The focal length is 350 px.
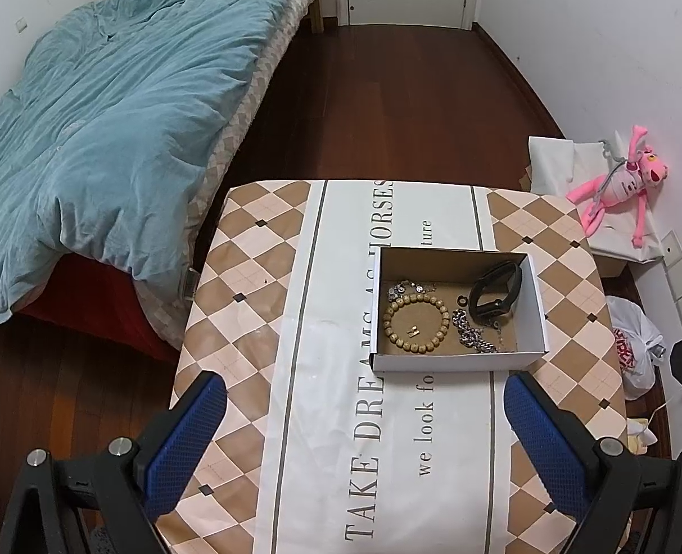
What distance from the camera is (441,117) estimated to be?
51.84 inches

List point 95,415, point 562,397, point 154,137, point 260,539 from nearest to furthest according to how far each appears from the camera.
point 260,539 → point 562,397 → point 154,137 → point 95,415

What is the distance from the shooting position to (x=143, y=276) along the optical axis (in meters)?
0.418

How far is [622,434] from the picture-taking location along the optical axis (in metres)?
0.293

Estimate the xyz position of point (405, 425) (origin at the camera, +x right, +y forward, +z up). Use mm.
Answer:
(67, 343, -160)

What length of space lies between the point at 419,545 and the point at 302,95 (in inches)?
64.90

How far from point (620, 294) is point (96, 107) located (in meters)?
1.513

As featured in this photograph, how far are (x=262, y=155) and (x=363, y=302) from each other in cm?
102.2

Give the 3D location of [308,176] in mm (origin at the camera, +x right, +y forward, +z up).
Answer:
(-114, 1173, 350)

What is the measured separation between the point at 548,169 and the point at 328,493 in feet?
3.259

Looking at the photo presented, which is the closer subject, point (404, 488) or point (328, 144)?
point (404, 488)

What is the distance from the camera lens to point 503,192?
494mm

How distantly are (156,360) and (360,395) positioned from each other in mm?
745

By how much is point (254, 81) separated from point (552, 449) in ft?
2.945

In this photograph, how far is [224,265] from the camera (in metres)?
0.459

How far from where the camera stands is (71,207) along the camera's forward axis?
351mm

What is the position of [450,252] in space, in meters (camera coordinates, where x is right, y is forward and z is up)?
(0.121, 0.369, 0.027)

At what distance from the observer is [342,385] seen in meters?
0.371

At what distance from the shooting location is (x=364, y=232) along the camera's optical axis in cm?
47.2

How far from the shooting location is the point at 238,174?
120.5 cm

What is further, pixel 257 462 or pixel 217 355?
pixel 217 355

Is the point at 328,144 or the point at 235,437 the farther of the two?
the point at 328,144

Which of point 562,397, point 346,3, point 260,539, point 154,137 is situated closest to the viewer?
point 260,539
